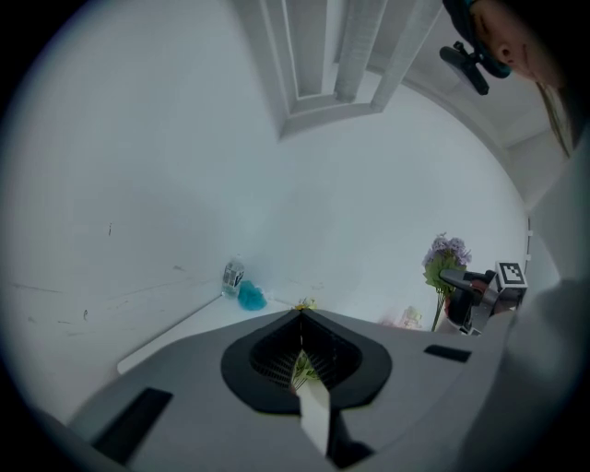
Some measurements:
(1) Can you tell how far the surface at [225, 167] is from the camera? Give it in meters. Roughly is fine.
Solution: About 0.37 meters.
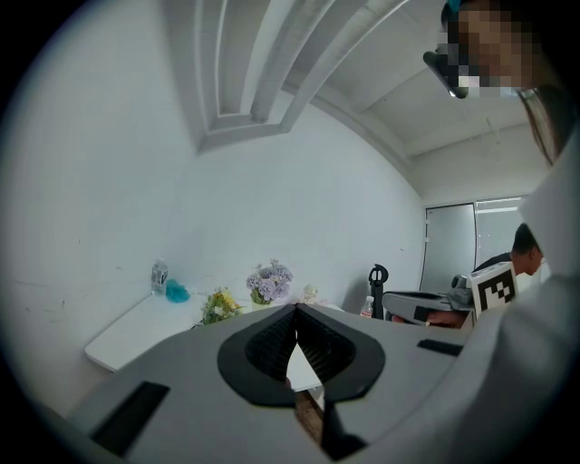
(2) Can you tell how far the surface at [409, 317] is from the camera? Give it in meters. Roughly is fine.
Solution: About 0.13 meters.
